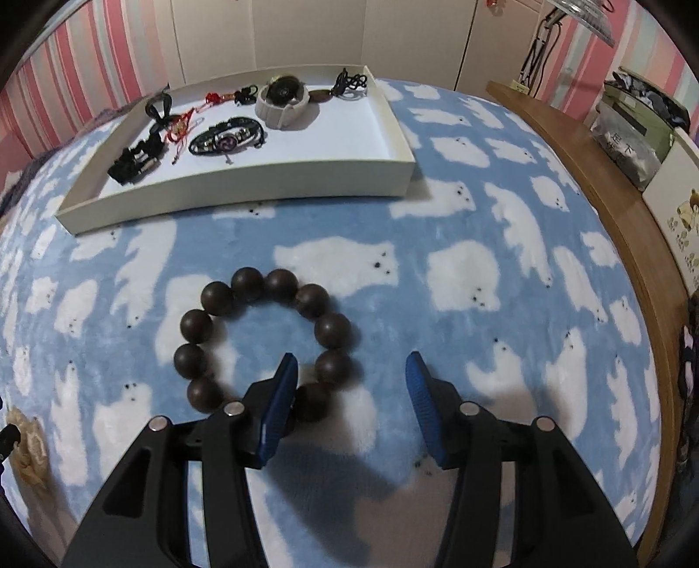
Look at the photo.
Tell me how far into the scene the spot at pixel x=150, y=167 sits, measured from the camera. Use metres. 0.200m
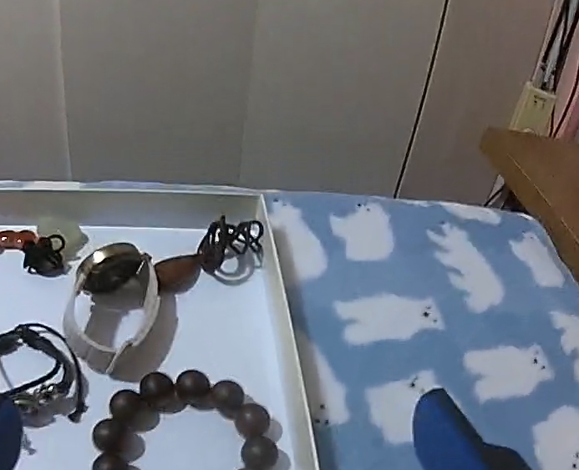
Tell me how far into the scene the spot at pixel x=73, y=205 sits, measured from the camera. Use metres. 0.350m
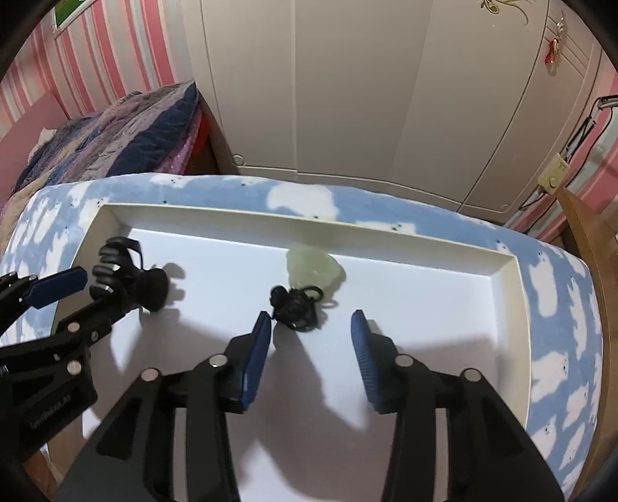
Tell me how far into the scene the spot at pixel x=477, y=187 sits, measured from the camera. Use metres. 0.862m
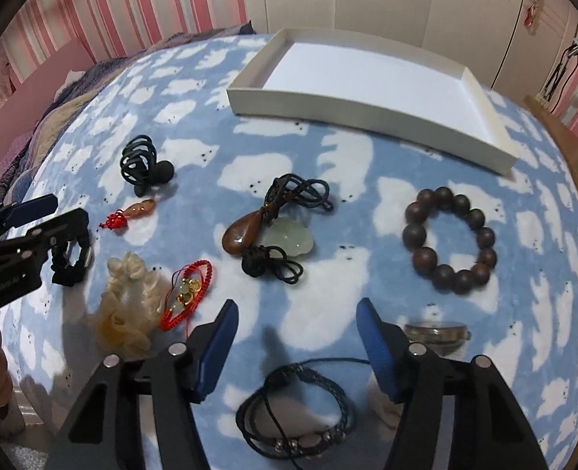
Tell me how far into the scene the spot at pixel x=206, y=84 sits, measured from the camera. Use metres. 0.282m
